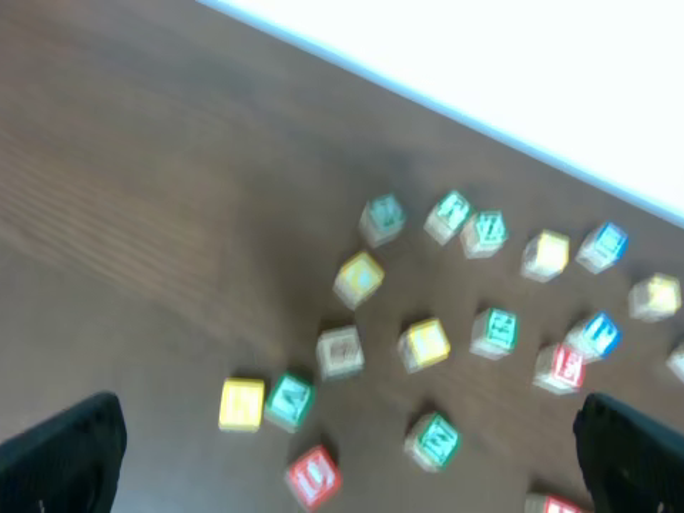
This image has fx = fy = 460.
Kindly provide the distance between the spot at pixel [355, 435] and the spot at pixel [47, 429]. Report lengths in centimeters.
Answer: ~33.4 centimeters.
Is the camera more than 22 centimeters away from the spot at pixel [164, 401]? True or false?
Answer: True.
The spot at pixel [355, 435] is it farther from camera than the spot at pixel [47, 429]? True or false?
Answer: True.
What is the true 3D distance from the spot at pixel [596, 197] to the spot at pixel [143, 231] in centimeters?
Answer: ~49.8 centimeters.
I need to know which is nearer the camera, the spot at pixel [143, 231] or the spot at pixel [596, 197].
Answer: The spot at pixel [143, 231].
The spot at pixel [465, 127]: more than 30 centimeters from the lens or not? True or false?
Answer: True.
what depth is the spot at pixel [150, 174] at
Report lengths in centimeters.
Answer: ~44.0 centimeters.
